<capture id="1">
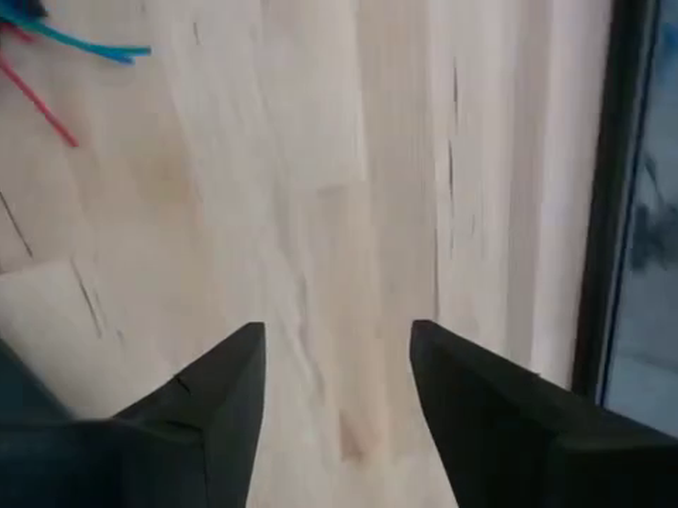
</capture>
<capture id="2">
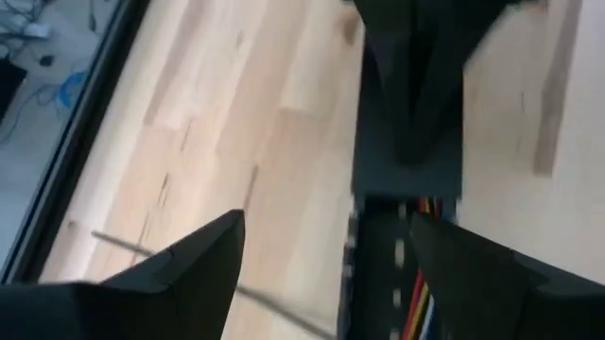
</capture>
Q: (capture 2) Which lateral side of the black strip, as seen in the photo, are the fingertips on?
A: Right.
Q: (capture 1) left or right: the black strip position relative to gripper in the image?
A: Right.
